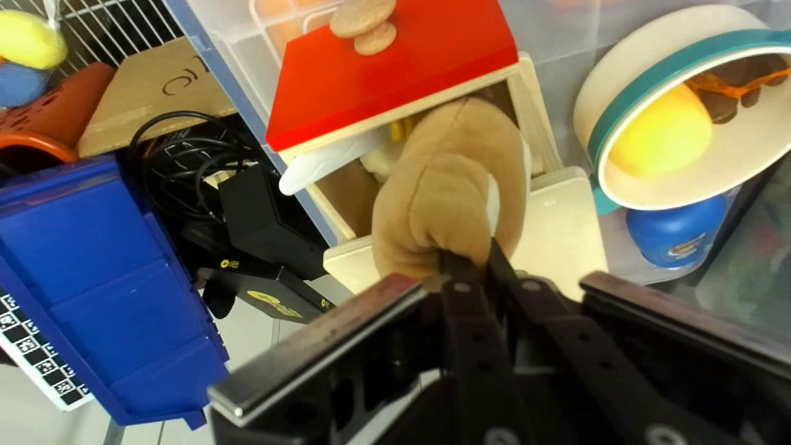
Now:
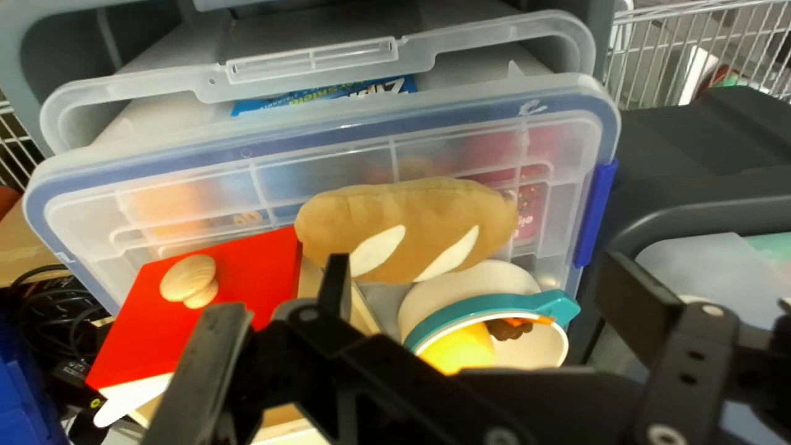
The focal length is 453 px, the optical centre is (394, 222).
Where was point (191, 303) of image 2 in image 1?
[366, 45]
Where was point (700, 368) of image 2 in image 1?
on the gripper
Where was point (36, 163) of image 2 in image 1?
[124, 31]
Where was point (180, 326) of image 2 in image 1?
[360, 73]
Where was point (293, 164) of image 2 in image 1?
out of view
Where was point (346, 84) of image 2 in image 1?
out of view
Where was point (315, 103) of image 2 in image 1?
out of view
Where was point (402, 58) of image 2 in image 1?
out of view
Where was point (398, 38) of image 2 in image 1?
out of view
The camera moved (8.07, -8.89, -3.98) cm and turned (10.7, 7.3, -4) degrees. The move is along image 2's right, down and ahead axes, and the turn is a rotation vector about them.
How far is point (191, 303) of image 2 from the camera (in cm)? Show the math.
In image 1: (366, 45)
Lens distortion: small
With the camera's turn undone = (366, 45) rotated by (-10.7, -7.3, 4) degrees = (319, 132)
Parallax in y = 132 - 303 = -171 px
Pixels from centre = 132 - 222 = -90 px
Depth = (focal length · move down - pixels from centre · move ahead) / parallax = (453 · (-8.89) - (-90) · (-3.98)) / (-171) = (-4027.17 - 358.2) / (-171) = -4385.37 / (-171) = 25.6 cm
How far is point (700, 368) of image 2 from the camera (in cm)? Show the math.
In image 1: it moves with the camera, so can't triangulate
Estimated depth ≈ 8.2 cm
